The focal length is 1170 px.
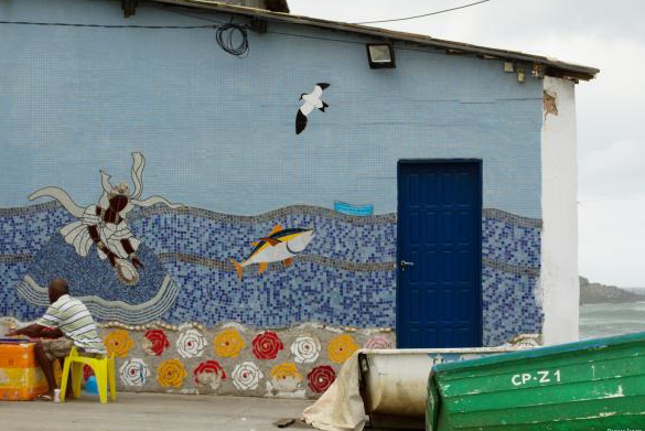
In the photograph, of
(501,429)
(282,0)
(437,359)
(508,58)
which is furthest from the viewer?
(282,0)

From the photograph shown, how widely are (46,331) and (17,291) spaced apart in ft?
5.32

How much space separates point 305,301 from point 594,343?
6.61 m

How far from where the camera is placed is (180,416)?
425 inches

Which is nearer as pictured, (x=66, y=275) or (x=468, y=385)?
(x=468, y=385)

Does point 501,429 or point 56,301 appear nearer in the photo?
point 501,429

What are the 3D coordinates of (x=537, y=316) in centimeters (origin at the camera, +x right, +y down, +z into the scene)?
(229, 108, 1255)

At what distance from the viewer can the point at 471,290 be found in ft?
41.3

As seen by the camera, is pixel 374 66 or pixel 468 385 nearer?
pixel 468 385

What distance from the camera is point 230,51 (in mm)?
12883

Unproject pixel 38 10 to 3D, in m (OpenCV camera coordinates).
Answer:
(-3.21, -2.32, 13.07)

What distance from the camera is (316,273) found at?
12.7m

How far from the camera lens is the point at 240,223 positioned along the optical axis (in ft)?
42.0

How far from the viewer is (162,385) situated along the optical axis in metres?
12.8

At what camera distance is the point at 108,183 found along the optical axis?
12913mm

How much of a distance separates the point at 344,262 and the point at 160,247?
2.04m

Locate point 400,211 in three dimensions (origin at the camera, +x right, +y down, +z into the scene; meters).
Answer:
(0.85, -0.05, 12.67)

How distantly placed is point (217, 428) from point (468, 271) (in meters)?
3.78

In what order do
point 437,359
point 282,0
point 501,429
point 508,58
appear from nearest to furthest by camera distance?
point 501,429
point 437,359
point 508,58
point 282,0

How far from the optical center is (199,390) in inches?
500

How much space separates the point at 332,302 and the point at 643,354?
6.71 meters

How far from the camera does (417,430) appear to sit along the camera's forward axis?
34.4ft

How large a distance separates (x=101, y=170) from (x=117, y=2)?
189 centimetres
